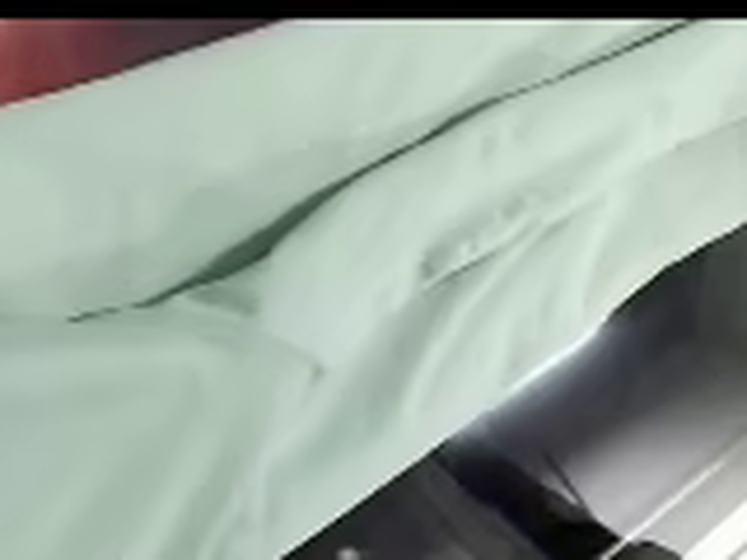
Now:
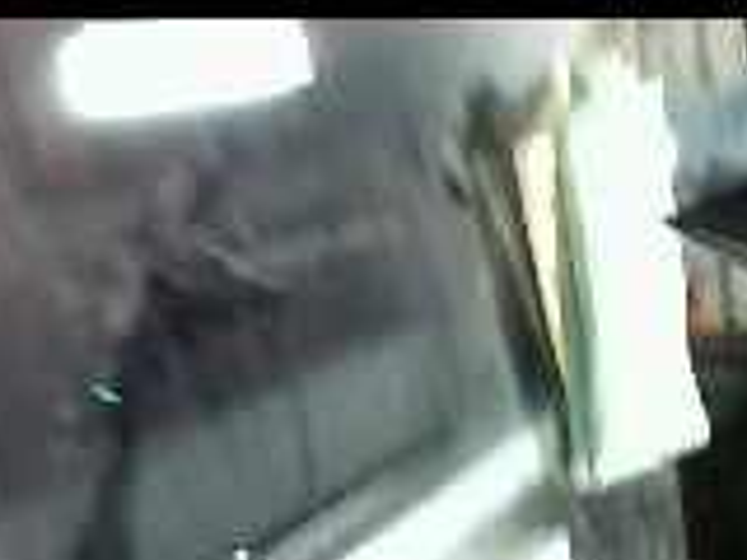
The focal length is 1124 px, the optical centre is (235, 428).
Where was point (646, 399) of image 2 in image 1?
out of view
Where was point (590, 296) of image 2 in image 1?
out of view
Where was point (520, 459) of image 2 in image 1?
out of view
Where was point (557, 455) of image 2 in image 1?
out of view
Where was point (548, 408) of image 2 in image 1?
out of view
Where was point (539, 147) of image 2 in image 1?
out of view
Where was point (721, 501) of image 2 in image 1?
out of view
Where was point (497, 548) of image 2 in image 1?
out of view
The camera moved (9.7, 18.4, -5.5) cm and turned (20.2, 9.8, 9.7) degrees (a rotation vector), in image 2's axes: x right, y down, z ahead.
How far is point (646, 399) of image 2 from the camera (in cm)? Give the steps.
In image 1: out of view, so can't triangulate
Depth ≈ 97.3 cm
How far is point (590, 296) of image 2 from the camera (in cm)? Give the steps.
In image 1: out of view, so can't triangulate
Depth ≈ 90.0 cm
